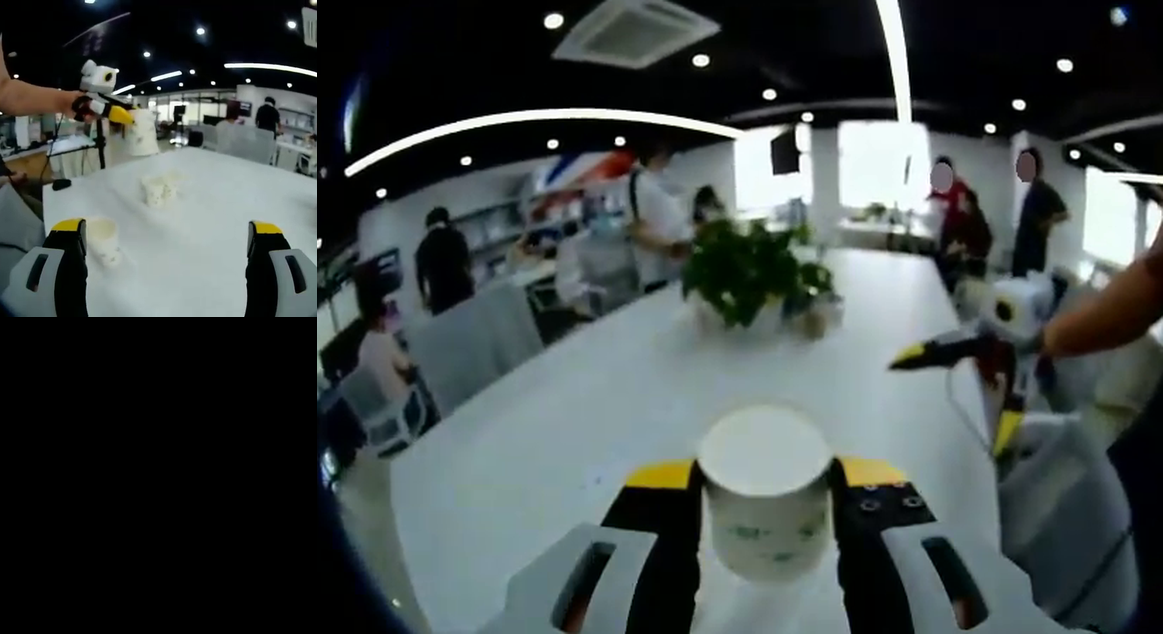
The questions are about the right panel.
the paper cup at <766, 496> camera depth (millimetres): 80
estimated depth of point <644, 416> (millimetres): 539
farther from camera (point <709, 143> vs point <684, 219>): point <709, 143>
